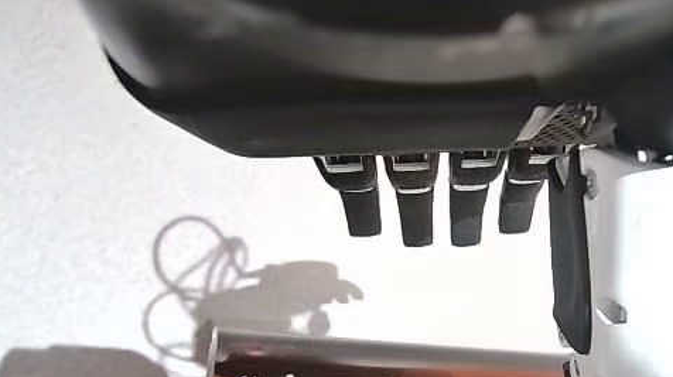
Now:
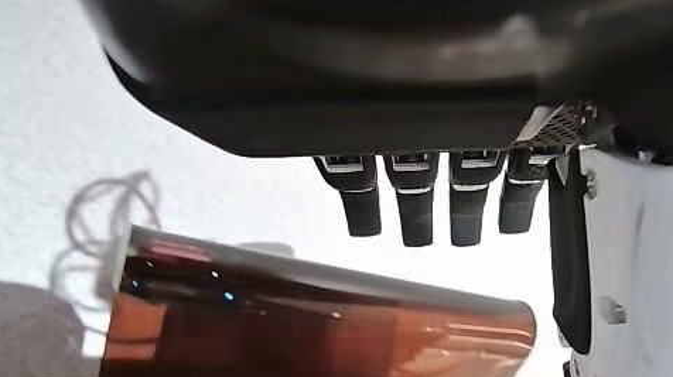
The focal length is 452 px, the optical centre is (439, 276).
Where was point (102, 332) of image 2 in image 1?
out of view
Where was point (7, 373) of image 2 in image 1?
out of view
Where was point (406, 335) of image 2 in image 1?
out of view
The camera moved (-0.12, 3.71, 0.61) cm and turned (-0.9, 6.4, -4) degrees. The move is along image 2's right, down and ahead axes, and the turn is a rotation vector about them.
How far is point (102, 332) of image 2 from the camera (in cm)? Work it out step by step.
Same point in image 1: out of view, so can't triangulate
Estimated depth ≈ 39.4 cm
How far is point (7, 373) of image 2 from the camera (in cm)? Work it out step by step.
Same point in image 1: out of view, so can't triangulate
Estimated depth ≈ 35.8 cm
